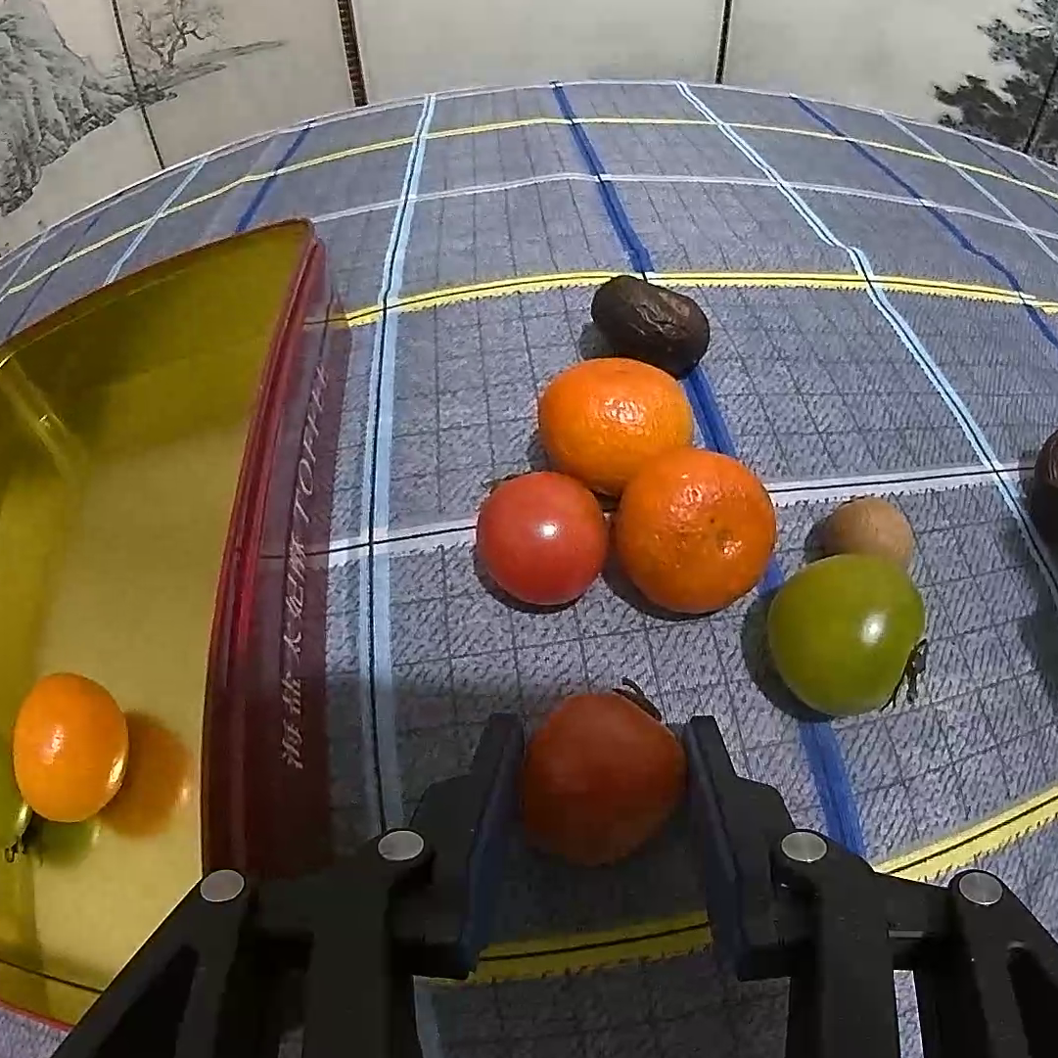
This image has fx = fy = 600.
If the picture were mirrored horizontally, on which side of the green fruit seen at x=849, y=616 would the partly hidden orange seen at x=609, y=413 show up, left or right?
right
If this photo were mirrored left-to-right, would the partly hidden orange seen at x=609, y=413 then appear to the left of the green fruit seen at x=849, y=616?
no
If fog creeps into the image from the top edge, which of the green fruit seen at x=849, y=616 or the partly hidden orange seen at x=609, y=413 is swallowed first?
the partly hidden orange
